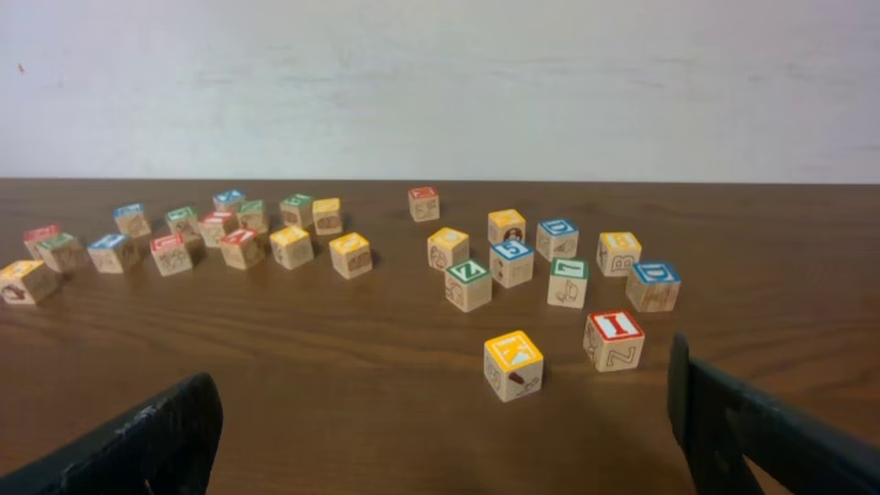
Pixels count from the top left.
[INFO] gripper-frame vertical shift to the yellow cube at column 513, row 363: down: 11.9 cm
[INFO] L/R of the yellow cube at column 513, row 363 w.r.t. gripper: right
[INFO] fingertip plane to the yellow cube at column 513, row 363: 16.1 cm
